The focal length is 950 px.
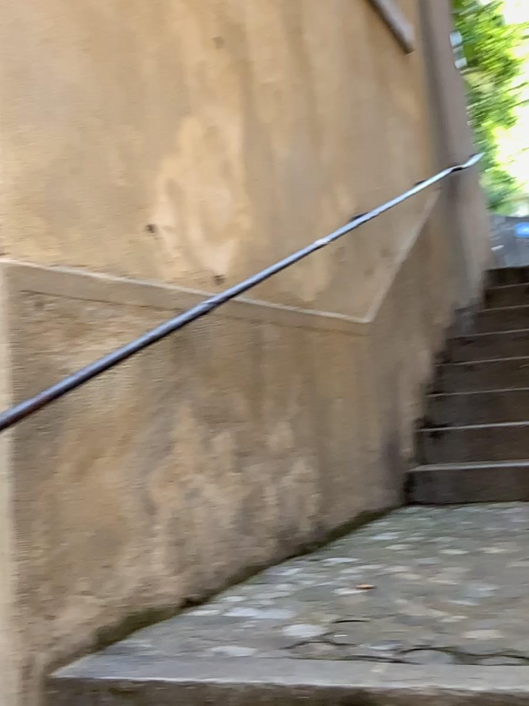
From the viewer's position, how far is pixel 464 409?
4.54 meters

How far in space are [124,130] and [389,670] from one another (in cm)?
135

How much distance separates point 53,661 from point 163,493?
20.5 inches

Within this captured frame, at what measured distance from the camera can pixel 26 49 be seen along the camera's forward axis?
192cm

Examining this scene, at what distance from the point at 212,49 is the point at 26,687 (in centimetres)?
190

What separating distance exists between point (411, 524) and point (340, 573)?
78cm

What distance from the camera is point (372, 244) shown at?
4.12 metres

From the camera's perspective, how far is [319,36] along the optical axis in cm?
388

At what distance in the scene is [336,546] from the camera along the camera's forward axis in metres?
2.89

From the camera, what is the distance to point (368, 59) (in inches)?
182

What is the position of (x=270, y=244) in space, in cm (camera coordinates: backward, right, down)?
(-309, 2, -35)

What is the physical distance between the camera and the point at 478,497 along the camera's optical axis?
151 inches

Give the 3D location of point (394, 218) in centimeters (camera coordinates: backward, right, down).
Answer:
(-451, 62, -64)

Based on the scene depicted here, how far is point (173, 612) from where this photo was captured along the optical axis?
215 cm

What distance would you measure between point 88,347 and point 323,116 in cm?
216

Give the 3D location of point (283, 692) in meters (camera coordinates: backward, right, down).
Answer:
(-1.59, 0.03, 0.55)

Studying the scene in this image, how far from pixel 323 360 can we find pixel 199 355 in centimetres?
99

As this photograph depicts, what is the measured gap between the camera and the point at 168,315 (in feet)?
7.53
